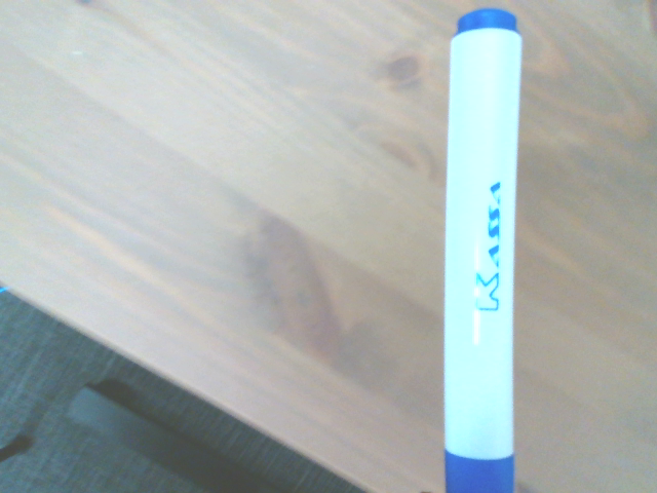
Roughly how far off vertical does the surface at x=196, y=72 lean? about 90°
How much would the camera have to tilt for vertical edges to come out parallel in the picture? about 76°
